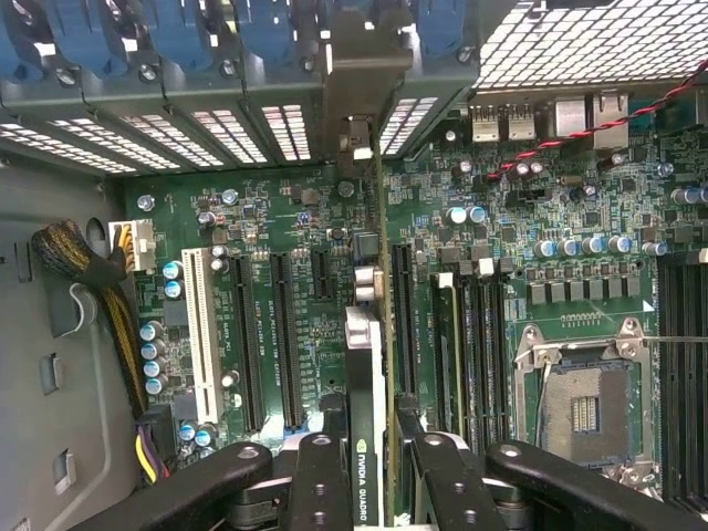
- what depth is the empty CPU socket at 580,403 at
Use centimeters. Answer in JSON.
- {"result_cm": 23.5}
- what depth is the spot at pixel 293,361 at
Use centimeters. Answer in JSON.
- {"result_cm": 22.1}
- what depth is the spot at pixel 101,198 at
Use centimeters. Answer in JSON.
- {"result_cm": 20.6}
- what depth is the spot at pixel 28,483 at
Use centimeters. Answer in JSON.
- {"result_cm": 14.7}
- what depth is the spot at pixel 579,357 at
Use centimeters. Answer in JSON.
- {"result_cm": 23.3}
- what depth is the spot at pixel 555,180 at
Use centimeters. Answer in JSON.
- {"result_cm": 22.8}
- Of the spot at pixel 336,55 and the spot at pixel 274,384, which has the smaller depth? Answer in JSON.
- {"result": "spot at pixel 336,55"}
